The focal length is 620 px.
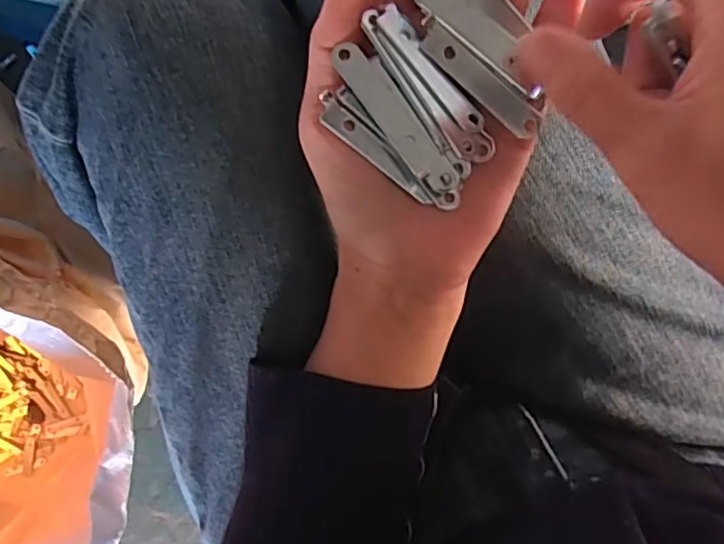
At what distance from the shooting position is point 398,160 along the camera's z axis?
21.4 centimetres

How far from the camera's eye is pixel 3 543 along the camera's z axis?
2.173 ft

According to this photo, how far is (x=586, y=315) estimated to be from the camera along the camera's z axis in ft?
0.910

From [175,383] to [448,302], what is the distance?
0.135 meters

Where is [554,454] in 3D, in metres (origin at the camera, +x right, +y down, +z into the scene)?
(0.088, 0.083, 0.281)

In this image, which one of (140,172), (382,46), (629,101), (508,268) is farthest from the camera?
(508,268)

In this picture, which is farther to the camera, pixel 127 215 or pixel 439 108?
pixel 127 215

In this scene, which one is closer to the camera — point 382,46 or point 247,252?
point 382,46

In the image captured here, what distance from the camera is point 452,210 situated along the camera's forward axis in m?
0.220

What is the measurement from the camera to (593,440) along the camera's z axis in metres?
0.296

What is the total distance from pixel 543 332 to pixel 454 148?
0.118m

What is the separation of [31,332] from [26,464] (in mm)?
422

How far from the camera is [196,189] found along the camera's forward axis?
23.8cm

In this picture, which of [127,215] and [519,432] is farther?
[519,432]

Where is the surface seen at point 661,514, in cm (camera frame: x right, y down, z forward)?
(9.7, 7.9, 20.1)

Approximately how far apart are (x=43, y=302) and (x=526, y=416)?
0.286 meters

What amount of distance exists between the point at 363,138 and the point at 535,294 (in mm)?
115

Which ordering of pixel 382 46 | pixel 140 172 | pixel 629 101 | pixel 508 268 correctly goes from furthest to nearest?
1. pixel 508 268
2. pixel 140 172
3. pixel 382 46
4. pixel 629 101

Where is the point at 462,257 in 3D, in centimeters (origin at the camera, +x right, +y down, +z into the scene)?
(3.7, -0.5, 22.7)

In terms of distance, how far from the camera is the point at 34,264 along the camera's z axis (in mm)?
636

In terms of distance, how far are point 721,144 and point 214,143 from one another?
6.57 inches

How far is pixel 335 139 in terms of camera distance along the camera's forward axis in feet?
0.709

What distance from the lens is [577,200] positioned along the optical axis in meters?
0.256
